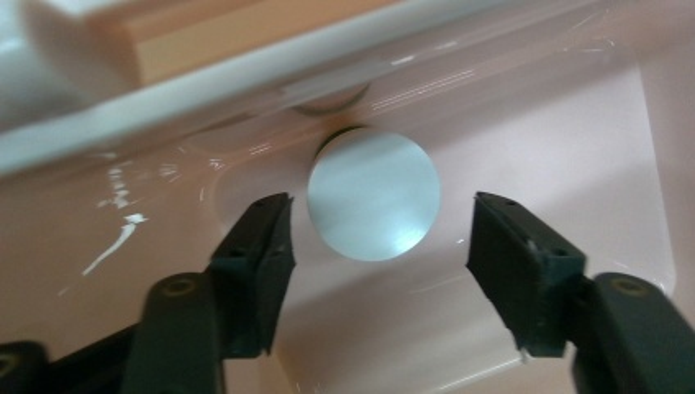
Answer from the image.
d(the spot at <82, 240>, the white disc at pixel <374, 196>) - 13 cm
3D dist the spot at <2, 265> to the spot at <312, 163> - 14 cm
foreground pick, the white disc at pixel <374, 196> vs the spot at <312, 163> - the white disc at pixel <374, 196>
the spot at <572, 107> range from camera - 16 cm
